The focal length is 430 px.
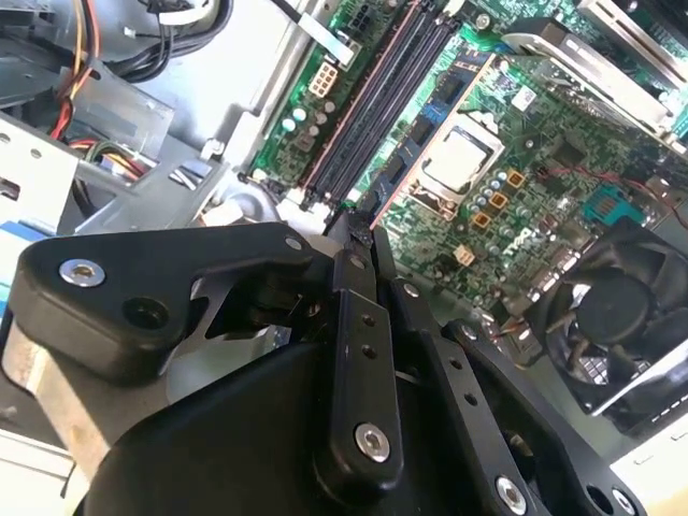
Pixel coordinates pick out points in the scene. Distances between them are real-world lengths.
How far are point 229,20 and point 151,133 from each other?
0.302ft

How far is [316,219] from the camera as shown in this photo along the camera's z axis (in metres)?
0.327

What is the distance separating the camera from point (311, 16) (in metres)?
0.264

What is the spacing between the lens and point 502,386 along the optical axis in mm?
99

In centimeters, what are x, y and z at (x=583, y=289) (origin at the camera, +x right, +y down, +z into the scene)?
(15.3, 2.1, 26.8)

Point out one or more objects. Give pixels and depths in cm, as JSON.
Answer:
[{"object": "processor", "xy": [462, 161], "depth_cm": 29.3}, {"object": "black fan", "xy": [613, 312], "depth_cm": 24.2}]

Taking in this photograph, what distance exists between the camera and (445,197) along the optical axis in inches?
12.08

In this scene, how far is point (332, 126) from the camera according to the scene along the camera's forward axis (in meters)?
0.282

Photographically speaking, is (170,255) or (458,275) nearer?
(170,255)

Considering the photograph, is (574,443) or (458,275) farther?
(458,275)

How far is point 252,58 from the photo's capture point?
0.280 m

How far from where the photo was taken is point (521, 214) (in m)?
0.313

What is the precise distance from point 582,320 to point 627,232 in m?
0.061

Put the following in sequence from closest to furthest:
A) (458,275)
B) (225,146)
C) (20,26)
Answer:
(20,26) < (225,146) < (458,275)

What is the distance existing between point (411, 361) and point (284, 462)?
0.149 feet

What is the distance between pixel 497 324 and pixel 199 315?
302 mm

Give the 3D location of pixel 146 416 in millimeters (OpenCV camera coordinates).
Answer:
(-28, 23, 61)

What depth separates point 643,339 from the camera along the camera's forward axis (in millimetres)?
219
